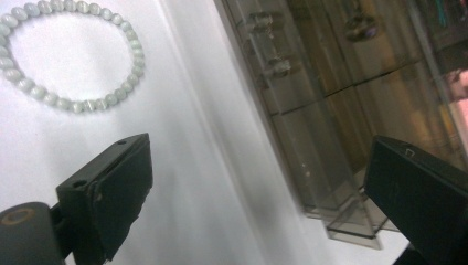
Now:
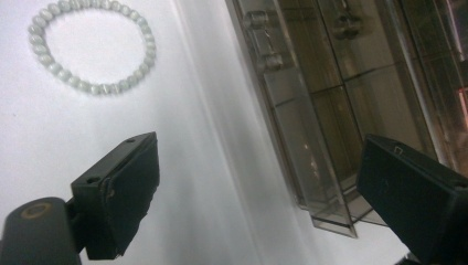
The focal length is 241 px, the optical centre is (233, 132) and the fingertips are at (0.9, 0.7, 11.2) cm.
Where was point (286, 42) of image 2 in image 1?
[292, 45]
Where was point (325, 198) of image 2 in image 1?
[335, 205]
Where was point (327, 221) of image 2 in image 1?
[344, 232]
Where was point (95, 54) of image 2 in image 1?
[74, 66]
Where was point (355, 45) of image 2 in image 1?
[365, 47]
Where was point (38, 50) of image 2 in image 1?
[2, 64]
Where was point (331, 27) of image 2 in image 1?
[342, 28]
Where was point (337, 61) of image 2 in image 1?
[346, 64]
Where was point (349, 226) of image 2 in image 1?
[371, 237]
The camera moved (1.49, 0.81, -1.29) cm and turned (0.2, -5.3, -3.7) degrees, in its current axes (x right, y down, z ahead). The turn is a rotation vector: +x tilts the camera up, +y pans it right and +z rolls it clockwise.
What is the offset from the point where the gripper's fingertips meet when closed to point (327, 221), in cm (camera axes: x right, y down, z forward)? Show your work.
In image 1: (344, 232)
Lens distortion: small
Without the rotation = (344, 232) rotated by (-0.2, 5.3, 3.7) degrees = (365, 246)
Disparity in x = 365 - 327 = 38 px
Pixels from centre = 365 - 233 = 132 px
Depth = (focal length * move right - pixels from centre * move ahead) / disparity = (241 * 1.49 - 132 * (-1.29)) / 38 = (359.09 - (-170.28)) / 38 = 529.37 / 38 = 13.9 cm
Right of the camera = (x - centre x) * depth / focal length = (327 - 233) * 13.9 / 241 = 5.4 cm
Down from the camera = (y - centre y) * depth / focal length = (221 - 132) * 13.9 / 241 = 5.1 cm
From the fingertips = (right, down, depth) - fingertips = (5.4, 5.1, 13.9) - (0.9, 0.7, 11.2) = (4.5, 4.4, 2.7) cm
Would closing now pinch that exact spot? no
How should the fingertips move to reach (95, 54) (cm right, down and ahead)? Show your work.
In image 1: (74, 66)
Lens distortion: small
Without the rotation = (74, 66) rotated by (-0.2, 5.3, 3.7) degrees = (109, 61)
Disparity in x = 109 - 95 = 14 px
Pixels from centre = 109 - 233 = -124 px
Depth = (focal length * move right - pixels from centre * move ahead) / disparity = (241 * 1.49 - (-124) * (-1.29)) / 14 = (359.09 - 159.96) / 14 = 199.13 / 14 = 14.2 cm
Right of the camera = (x - centre x) * depth / focal length = (95 - 233) * 14.2 / 241 = -8.1 cm
Down from the camera = (y - centre y) * depth / focal length = (54 - 132) * 14.2 / 241 = -4.6 cm
From the fingertips = (right, down, depth) - fingertips = (-8.1, -4.6, 14.2) - (0.9, 0.7, 11.2) = (-9.0, -5.3, 3.0) cm
Would closing now pinch that exact spot? no
